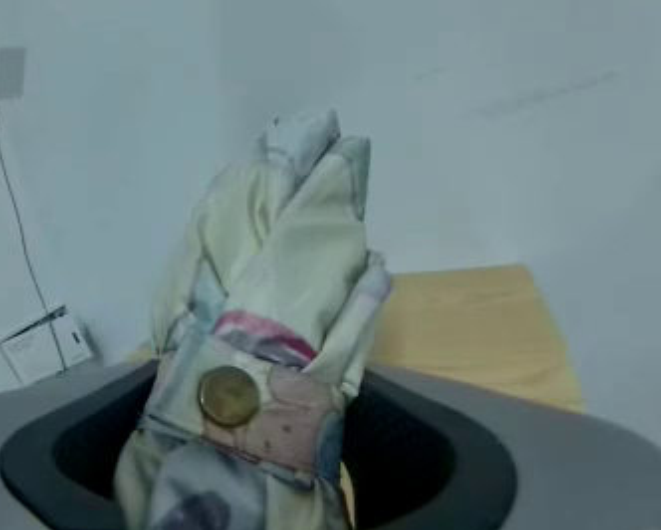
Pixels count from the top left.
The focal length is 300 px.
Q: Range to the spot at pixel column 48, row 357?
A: It's 0.799 m away.
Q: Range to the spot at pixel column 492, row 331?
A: It's 0.359 m away.
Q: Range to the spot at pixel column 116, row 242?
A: It's 0.748 m away.
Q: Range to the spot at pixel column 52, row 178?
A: It's 0.731 m away.
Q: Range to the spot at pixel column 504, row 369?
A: It's 0.310 m away.
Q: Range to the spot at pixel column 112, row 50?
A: It's 0.455 m away.
